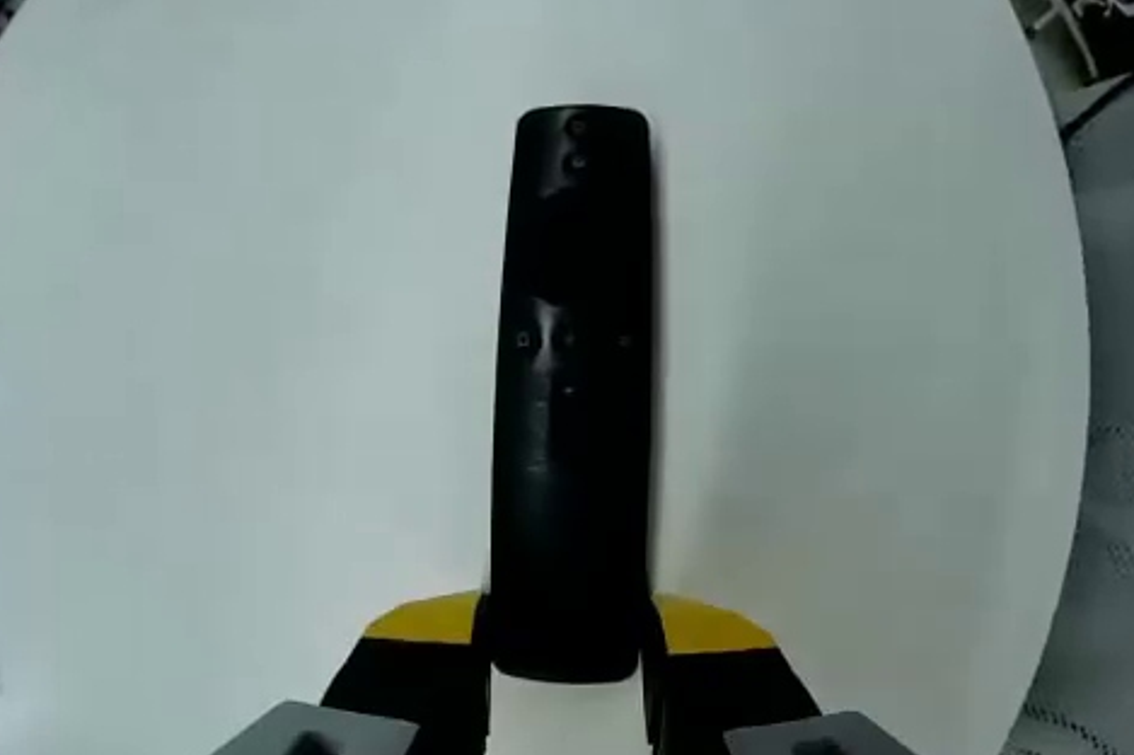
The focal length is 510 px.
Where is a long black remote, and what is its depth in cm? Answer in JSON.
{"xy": [567, 603], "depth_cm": 10.6}
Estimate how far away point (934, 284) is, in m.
0.13
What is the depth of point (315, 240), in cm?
14.4
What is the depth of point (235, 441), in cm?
13.4
